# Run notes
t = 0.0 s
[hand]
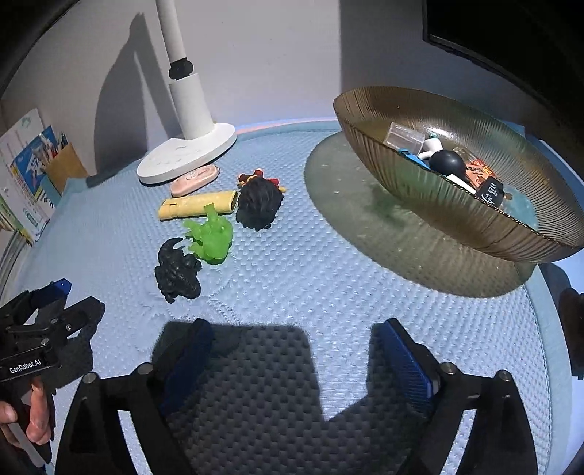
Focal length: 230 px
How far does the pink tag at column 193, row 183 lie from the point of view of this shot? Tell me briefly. Close to 21.0 centimeters.
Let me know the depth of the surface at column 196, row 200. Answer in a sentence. It's roughly 18.5 centimeters from the lens.
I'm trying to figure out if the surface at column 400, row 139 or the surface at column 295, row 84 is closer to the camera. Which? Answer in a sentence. The nearer one is the surface at column 400, row 139.
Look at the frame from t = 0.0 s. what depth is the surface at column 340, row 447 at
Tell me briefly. Looks like 8.0 centimeters.
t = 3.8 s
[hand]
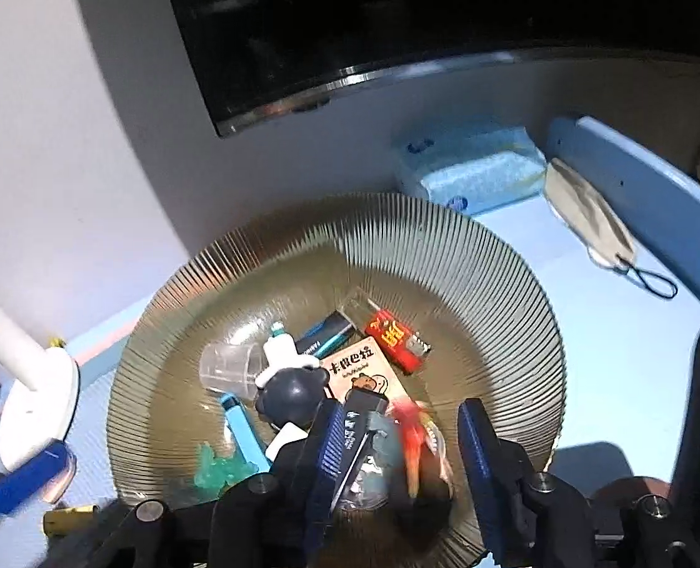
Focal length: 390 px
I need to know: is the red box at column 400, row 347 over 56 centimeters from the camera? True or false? false
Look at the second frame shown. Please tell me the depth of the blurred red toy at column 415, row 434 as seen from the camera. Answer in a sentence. Its depth is about 19.9 centimeters.
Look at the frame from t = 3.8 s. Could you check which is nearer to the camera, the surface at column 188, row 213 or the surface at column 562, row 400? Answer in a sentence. The surface at column 562, row 400 is in front.
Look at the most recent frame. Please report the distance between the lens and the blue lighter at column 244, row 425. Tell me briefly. Estimated at 22.5 centimeters.
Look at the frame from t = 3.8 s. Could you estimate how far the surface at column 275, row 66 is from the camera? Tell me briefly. 21.3 centimeters.
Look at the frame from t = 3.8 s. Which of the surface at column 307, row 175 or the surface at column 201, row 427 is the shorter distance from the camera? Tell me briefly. The surface at column 201, row 427.
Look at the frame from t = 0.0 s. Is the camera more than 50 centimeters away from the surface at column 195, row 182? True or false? false
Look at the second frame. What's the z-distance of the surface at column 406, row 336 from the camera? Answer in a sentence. It's about 26.1 centimeters away.
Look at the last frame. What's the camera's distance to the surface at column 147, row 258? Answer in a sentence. I'd estimate 38.0 centimeters.
